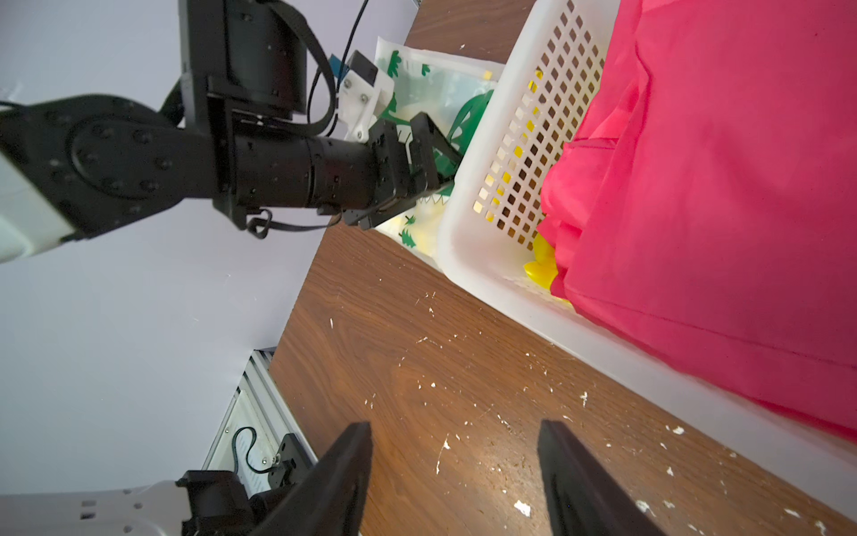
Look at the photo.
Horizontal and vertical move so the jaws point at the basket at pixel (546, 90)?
You'd go 80 mm right and 100 mm up.
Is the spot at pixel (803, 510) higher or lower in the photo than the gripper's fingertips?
The spot at pixel (803, 510) is lower in the photo.
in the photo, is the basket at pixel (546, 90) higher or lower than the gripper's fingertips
In the photo, the basket at pixel (546, 90) appears higher than the gripper's fingertips.
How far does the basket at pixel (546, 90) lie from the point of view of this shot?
Looks like 240 mm.
